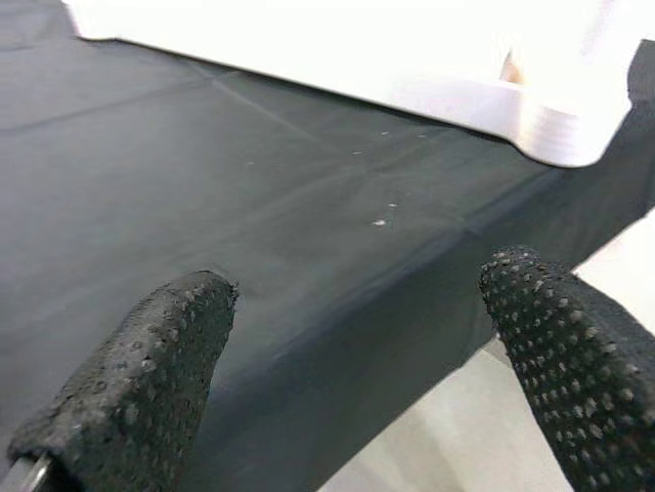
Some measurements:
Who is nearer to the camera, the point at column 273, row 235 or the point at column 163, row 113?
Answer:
the point at column 273, row 235
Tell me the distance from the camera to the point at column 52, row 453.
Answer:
0.049 meters
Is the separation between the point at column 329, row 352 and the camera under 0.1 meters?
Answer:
no
